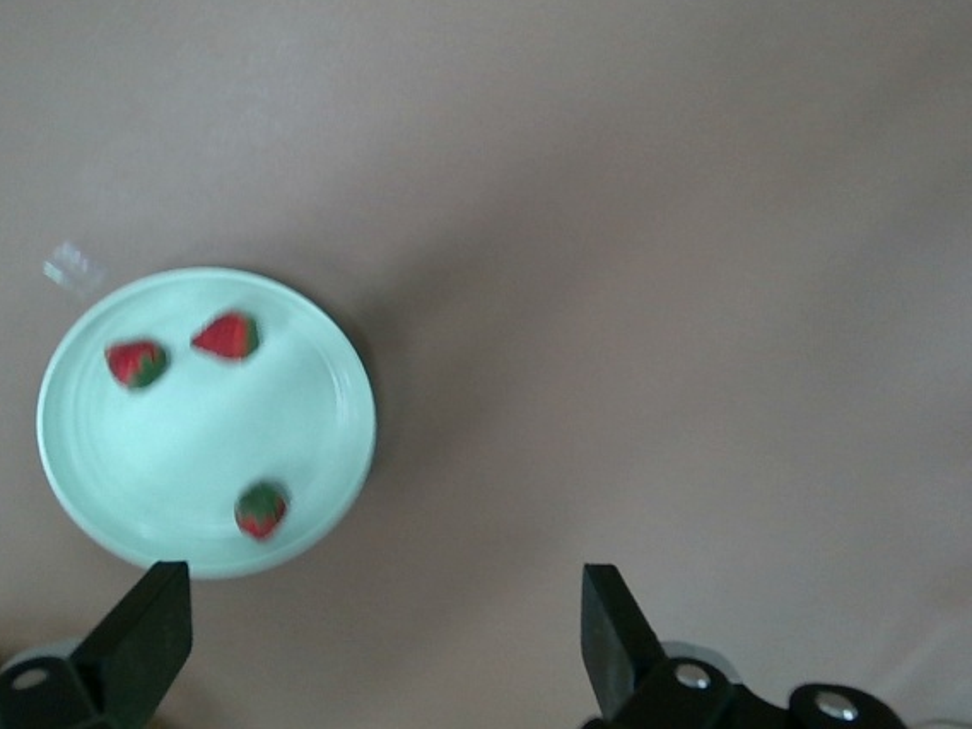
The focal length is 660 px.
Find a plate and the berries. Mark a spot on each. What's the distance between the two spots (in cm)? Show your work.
Plate: at (195, 441), depth ≈ 41.0 cm
Berries: at (137, 361), depth ≈ 38.9 cm
Difference in the image plane ≈ 5.8 cm
Depth difference = 41.0 - 38.9 = 2.1 cm
Distance = √(difference in the image plane² + depth difference²) = √(5.8² + 2.1²) = 6.2 cm
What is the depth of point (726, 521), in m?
0.507
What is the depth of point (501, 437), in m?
0.463
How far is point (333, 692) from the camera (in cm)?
47.6
